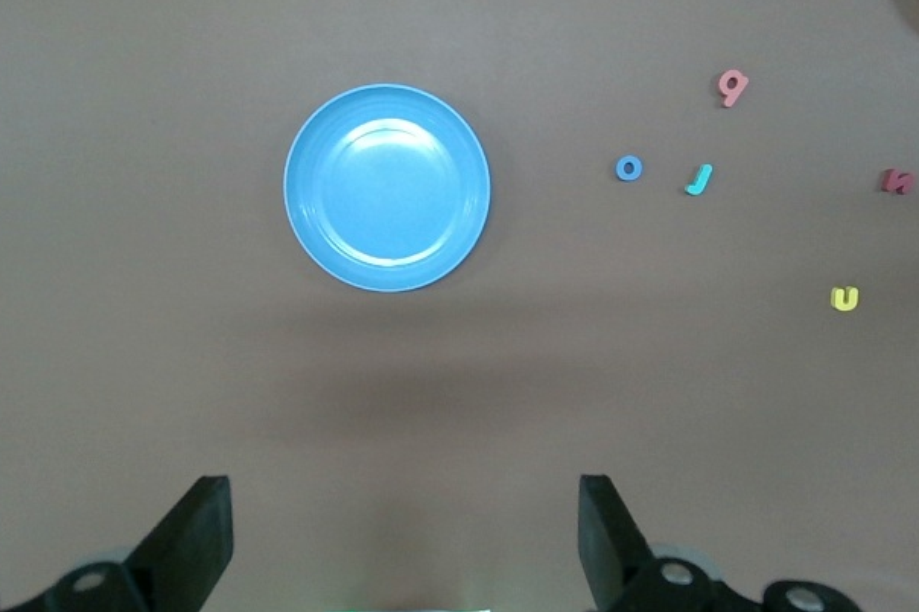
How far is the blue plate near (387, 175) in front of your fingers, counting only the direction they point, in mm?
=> 424 mm
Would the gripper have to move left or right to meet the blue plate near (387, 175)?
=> Left
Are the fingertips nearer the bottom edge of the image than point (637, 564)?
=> No
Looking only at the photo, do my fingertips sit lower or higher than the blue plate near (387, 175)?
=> Lower
